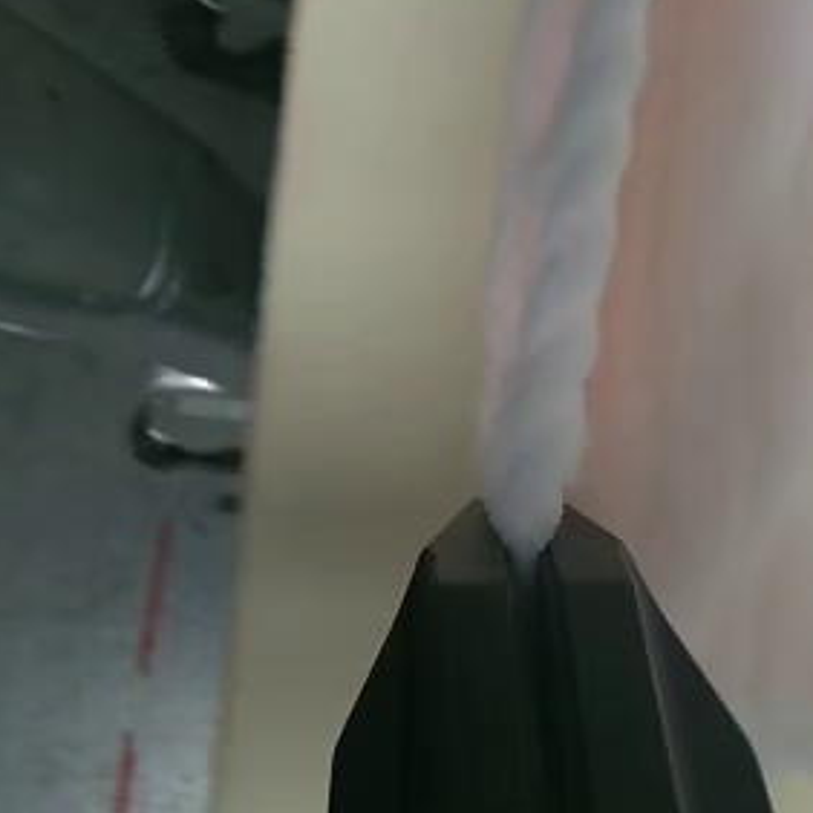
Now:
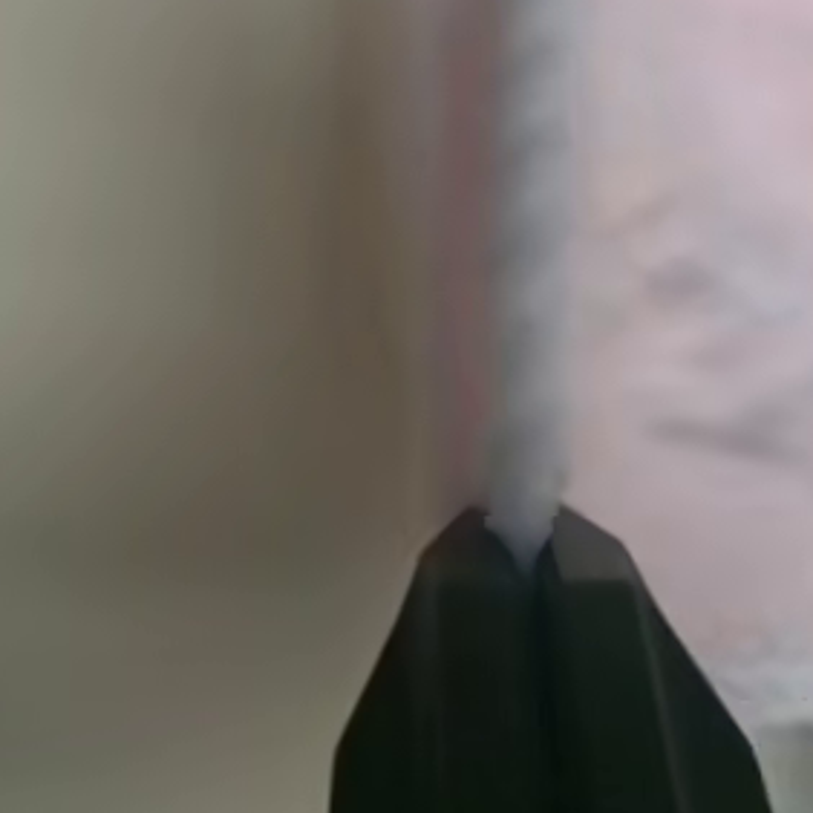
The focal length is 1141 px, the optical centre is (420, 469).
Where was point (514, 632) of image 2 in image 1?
on the gripper
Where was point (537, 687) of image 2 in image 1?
on the gripper
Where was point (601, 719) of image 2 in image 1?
on the gripper
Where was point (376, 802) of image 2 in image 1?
on the gripper
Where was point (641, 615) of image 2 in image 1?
on the gripper
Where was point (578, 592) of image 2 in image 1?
on the gripper
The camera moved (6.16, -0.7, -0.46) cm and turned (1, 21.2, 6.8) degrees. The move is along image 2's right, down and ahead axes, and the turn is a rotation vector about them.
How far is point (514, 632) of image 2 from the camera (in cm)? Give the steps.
Same point in image 1: it moves with the camera, so can't triangulate
Depth ≈ 9.9 cm
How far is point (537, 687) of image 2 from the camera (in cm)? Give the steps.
Same point in image 1: it moves with the camera, so can't triangulate
Depth ≈ 9.5 cm
